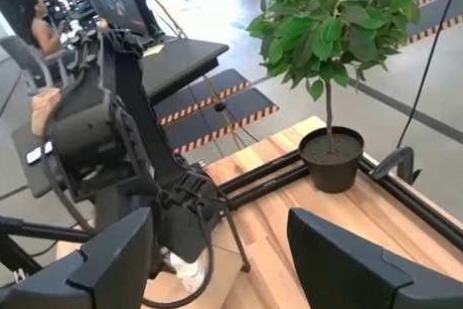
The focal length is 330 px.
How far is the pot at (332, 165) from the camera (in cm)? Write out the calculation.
True size ≈ 10.0 cm
Edges: (303, 160), (358, 160)
Size in pixels = 358 − 303 = 55 px
Depth = focal length × true size ÷ size in pixels = 330 × 10.0 ÷ 55 = 60.0 cm
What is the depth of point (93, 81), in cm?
34.9
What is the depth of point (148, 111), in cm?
56.0
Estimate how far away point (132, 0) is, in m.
1.208
